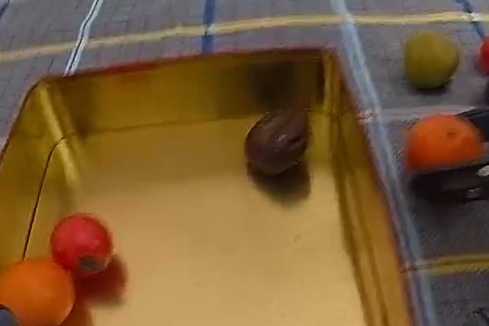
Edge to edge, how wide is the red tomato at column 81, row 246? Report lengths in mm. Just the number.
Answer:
29
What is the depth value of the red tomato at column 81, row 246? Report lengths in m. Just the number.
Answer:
0.24
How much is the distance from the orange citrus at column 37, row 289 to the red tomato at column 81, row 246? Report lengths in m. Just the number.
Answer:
0.03
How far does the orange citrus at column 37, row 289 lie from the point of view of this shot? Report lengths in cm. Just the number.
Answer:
22
